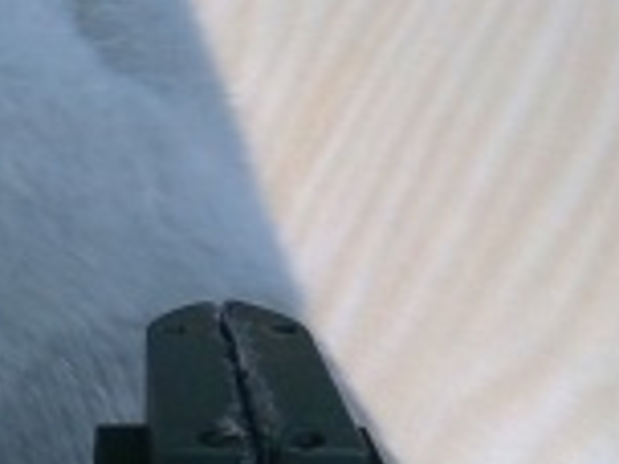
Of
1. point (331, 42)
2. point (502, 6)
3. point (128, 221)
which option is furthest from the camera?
point (502, 6)

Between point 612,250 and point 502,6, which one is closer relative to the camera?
point 612,250

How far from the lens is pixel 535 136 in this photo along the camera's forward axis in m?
0.251

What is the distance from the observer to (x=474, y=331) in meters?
0.206

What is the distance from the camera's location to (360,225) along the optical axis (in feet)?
0.707

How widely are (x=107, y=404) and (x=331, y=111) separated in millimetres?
114

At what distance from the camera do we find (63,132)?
0.181 meters

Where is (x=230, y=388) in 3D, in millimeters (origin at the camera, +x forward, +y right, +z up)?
(91, -8, -16)

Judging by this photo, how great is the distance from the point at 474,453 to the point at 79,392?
84 mm

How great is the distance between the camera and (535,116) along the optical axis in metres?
0.255

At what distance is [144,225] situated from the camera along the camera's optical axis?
17.3 centimetres

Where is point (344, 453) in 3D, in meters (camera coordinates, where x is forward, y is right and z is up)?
(0.080, 0.003, -0.020)

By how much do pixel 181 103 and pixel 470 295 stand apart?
79 mm

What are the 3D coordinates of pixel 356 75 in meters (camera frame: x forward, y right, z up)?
(0.247, 0.011, 0.041)

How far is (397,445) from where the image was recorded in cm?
18.2

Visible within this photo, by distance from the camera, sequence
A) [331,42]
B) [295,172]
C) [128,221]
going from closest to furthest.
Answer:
1. [128,221]
2. [295,172]
3. [331,42]

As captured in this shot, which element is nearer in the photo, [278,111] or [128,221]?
[128,221]

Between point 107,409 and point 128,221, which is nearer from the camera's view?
point 107,409

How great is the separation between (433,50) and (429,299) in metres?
0.084

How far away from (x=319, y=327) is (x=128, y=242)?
4.9cm

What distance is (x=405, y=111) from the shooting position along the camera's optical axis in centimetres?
24.3

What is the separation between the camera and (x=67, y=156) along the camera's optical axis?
0.178 meters

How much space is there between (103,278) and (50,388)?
25 millimetres
